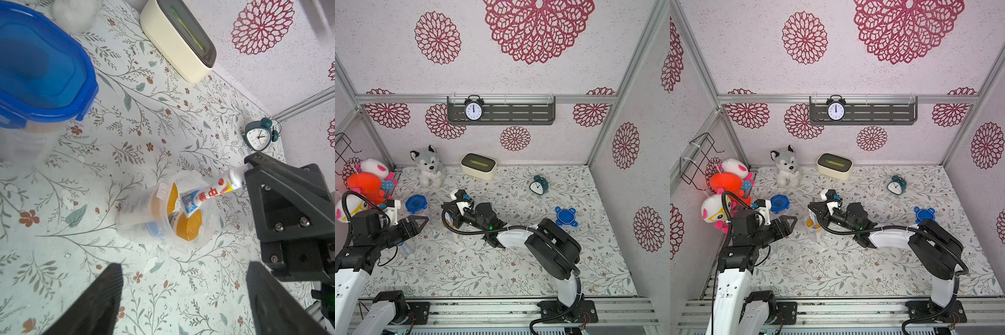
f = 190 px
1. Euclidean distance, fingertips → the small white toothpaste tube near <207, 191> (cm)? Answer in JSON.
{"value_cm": 9.0}
